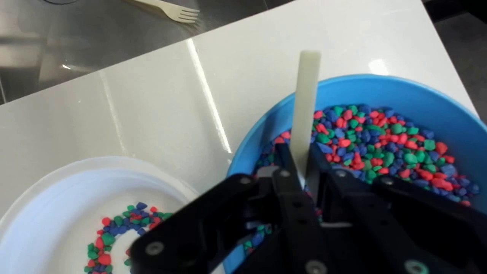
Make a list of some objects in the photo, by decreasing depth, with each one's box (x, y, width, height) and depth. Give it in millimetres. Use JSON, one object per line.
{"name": "beige fork", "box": [134, 0, 65, 23], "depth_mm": 425}
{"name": "colored pebble", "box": [84, 202, 88, 72], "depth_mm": 219}
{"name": "white bowl", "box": [0, 157, 197, 117], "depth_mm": 195}
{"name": "colored pebble", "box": [256, 105, 224, 101], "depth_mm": 191}
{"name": "blue bowl", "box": [224, 75, 263, 198], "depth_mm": 173}

